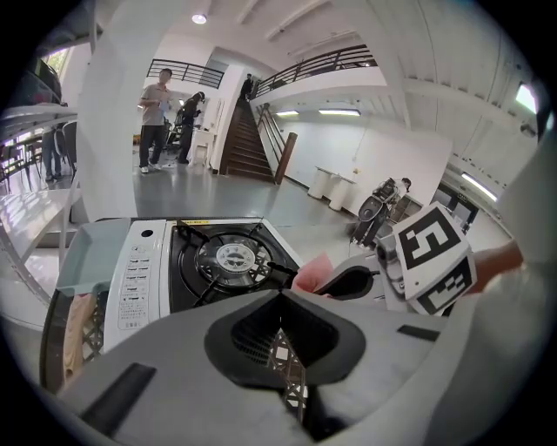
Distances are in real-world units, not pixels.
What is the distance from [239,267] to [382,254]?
204mm

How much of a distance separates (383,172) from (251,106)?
16.424 ft

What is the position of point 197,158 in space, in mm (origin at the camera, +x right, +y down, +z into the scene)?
(-1810, -1507, 2566)

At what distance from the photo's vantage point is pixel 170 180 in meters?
1.61

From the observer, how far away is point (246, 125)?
3472 millimetres

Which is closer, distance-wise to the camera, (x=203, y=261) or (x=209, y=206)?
(x=203, y=261)

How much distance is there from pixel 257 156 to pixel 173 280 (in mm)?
3602

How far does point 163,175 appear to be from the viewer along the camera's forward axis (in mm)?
1675

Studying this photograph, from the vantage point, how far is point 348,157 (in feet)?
8.98

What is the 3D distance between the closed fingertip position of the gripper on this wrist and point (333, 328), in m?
0.06

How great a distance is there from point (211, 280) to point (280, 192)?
269.2cm

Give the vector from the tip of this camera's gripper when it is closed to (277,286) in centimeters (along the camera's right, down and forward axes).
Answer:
(-0.7, 4.8, 8.9)

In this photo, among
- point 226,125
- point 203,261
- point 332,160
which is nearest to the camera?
point 203,261

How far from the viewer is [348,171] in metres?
2.79

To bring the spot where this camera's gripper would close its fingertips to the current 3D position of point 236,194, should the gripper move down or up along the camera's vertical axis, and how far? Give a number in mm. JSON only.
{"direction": "up", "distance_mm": 495}

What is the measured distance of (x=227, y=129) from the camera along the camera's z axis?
1978mm

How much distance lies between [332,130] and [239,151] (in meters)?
2.50

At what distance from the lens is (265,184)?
9.327ft

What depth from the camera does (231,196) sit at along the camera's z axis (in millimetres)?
1828

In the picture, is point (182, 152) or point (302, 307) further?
point (182, 152)

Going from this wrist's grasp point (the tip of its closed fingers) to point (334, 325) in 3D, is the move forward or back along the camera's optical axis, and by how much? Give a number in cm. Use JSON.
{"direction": "back", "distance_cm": 5.8}

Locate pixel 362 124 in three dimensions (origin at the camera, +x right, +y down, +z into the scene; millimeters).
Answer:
(2051, -2382, 2353)

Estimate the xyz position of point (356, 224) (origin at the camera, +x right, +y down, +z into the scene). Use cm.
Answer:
(168.6, 1.8, 252.5)

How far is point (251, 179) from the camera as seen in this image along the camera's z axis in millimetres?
2866

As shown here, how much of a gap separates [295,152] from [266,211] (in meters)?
2.98

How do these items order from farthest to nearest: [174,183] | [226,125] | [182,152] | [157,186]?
[182,152] > [226,125] > [174,183] > [157,186]

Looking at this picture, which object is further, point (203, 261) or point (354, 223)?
point (354, 223)
